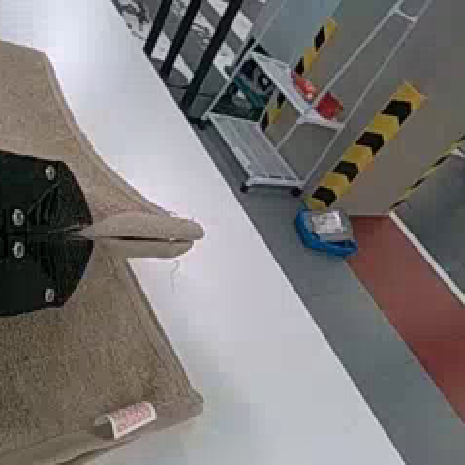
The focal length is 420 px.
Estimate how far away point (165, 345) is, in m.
0.304
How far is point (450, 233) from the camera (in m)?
3.312
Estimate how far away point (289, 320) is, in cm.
38.9
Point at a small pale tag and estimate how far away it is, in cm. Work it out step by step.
Pixel: (117, 423)
Opposite edges: (97, 433), (154, 407)
Size in pixels = sqrt((154 - 97)^2 + (433 - 407)^2) = 63 px
True size: about 3.6 cm
Distance from the camera = focal length * true size / size in pixels = 420 * 3.6 / 63 = 24.0 cm
